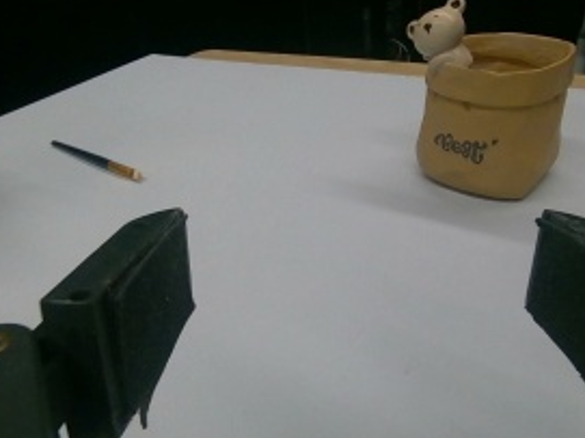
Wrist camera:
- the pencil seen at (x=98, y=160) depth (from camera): 0.400 metres
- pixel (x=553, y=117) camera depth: 0.245 metres
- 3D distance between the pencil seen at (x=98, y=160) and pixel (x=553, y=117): 0.339 metres
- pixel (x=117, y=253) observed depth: 0.078 metres
